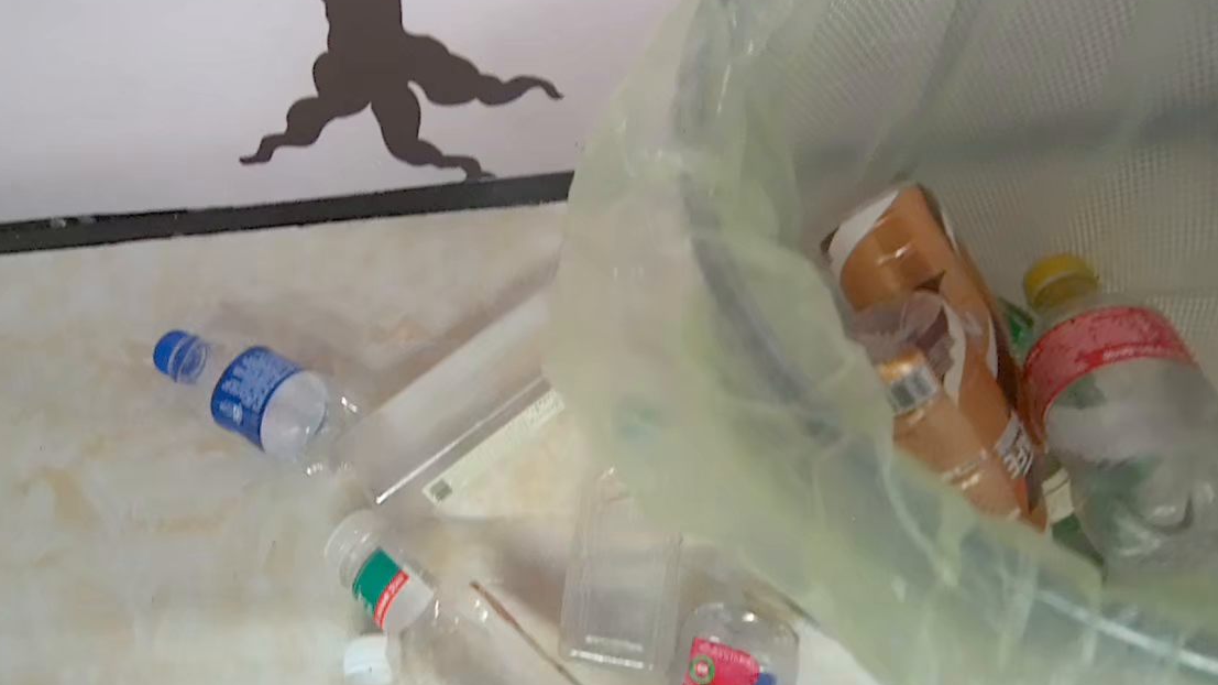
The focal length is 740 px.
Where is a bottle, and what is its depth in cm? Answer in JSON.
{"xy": [1172, 485], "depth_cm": 29.0}
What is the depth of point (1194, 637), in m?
0.134
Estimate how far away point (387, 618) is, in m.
0.398
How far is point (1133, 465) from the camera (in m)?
0.301
